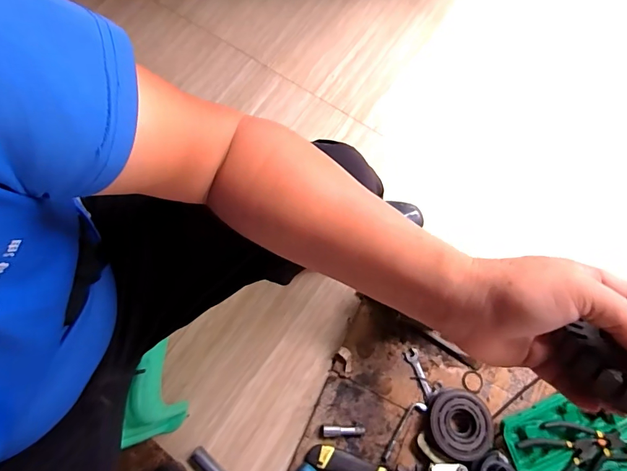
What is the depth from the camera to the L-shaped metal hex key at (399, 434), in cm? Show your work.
Edge pixels: (423, 402), (381, 462)
Actual size across the line of sight ≈ 13.8 cm
Size in pixels = √((423 − 381)² + (462 − 402)²) = 73 px
Focal length ≈ 390 px
Distance = focal length × actual size / size in pixels = 390 × 13.8 / 73 = 73.7 cm
